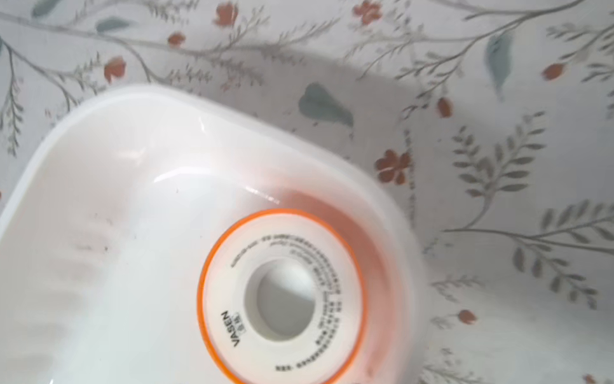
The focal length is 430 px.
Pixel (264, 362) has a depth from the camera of 17.7 cm.
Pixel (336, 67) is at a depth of 22.9 cm.
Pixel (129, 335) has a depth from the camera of 21.1 cm.
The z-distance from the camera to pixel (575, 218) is 19.8 cm.
